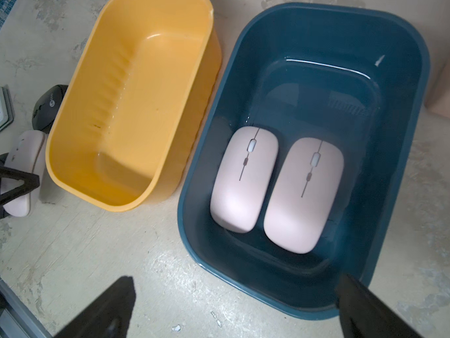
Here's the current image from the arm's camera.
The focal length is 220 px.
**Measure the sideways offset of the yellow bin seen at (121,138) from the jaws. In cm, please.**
left 16.4 cm

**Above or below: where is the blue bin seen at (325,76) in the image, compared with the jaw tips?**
above

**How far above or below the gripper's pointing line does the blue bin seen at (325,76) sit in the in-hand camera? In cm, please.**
up 6.3 cm

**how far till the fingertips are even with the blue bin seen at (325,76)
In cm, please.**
about 21.1 cm

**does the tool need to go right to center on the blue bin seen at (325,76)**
yes

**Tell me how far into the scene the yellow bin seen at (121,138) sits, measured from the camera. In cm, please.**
about 31.7 cm

